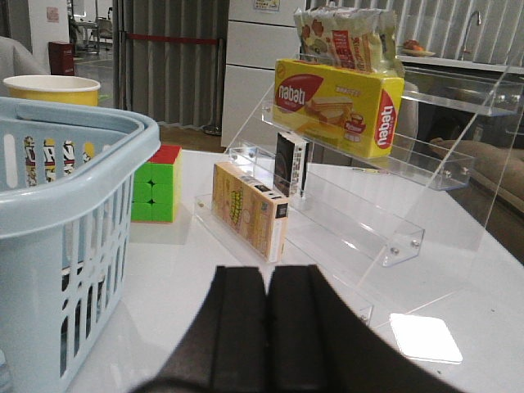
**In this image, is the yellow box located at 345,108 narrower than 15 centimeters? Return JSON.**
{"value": true}

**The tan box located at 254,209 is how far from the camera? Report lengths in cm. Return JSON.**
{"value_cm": 50.3}

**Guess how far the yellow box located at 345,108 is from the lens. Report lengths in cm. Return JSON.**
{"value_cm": 47.8}

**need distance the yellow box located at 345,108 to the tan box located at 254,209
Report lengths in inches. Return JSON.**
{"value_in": 6.5}

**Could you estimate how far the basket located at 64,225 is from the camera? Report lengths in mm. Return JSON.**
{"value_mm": 226}

